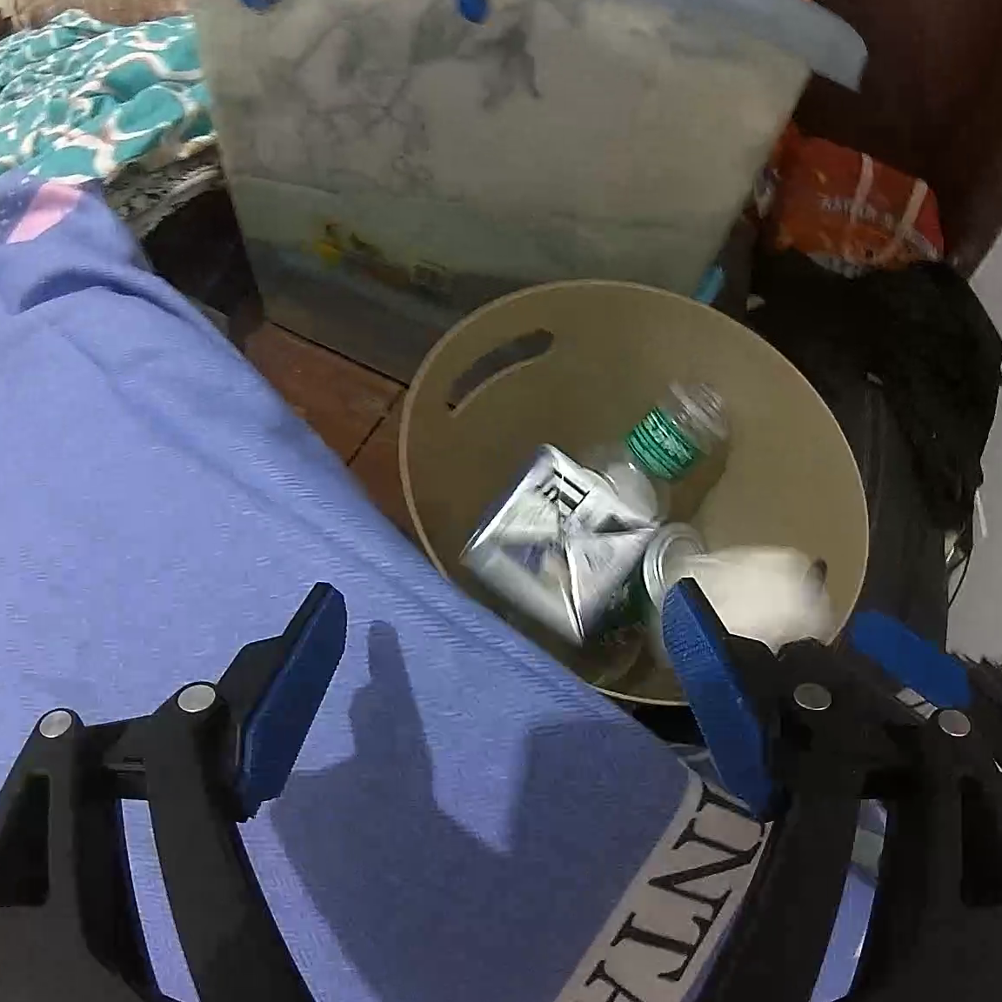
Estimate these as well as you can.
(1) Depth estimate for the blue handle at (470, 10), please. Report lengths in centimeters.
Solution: 16.7 cm
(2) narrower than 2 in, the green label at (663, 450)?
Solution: yes
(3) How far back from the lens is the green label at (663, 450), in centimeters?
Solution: 28.2 cm
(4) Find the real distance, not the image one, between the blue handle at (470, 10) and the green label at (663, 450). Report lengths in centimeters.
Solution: 24.1 cm
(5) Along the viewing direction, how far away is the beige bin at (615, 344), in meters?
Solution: 0.290 m
